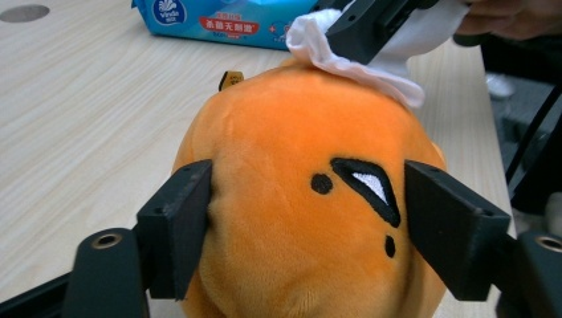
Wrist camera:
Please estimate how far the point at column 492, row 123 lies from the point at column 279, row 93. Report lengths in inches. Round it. 10 inches.
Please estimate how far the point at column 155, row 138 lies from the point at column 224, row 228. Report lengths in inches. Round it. 6 inches.
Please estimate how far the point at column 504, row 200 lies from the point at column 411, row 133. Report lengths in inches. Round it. 6 inches.
